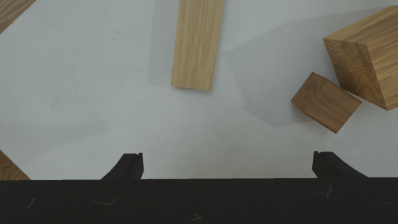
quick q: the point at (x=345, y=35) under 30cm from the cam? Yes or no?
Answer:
yes
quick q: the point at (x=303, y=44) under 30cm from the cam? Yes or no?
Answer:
yes
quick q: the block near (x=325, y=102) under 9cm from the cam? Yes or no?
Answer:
no
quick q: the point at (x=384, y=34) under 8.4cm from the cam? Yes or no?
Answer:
no
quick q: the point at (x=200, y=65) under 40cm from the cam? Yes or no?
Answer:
yes
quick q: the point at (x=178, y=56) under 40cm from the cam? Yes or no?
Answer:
yes
